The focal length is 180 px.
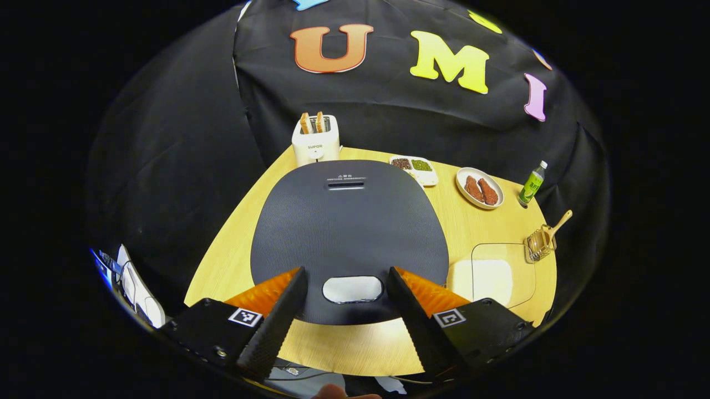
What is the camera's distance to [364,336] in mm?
213

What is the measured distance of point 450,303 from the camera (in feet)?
0.27

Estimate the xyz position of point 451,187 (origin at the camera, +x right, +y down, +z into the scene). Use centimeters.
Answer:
(29.2, -5.3, 47.5)

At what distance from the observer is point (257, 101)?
554mm

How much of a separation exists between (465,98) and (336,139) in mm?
538

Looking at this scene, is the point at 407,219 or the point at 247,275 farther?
the point at 247,275

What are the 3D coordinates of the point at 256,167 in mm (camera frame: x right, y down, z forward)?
(-475, -195, 748)

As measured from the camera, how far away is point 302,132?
1.319 ft

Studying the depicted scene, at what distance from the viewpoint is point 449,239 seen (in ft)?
1.15

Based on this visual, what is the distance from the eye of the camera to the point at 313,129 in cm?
42.0

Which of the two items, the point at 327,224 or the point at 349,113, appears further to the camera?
the point at 349,113

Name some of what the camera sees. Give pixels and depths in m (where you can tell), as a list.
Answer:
- dark rice cooker [349, 233]: 0.167 m
- green bottle [532, 183]
- white toaster [316, 141]: 0.360 m
- wooden spoon [561, 223]
- wire chopstick holder [539, 245]

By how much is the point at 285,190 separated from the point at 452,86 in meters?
0.68

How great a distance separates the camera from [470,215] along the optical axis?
1.306 feet

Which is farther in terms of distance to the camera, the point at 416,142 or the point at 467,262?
the point at 416,142

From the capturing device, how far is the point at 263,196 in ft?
1.43

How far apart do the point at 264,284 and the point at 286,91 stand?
2.379ft

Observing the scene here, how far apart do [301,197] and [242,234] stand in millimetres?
273
